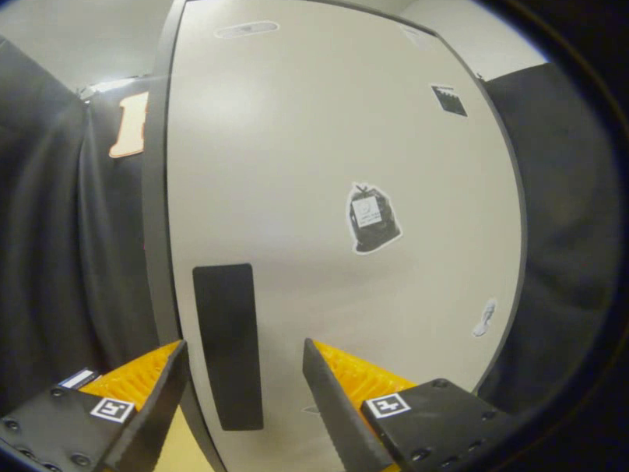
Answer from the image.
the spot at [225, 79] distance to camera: 0.147 m
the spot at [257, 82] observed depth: 0.153 m
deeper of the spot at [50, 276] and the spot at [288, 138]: the spot at [50, 276]
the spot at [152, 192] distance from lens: 0.130 m
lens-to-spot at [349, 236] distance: 0.168 m
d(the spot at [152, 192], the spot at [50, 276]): 0.661 m
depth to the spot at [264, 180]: 0.154 m
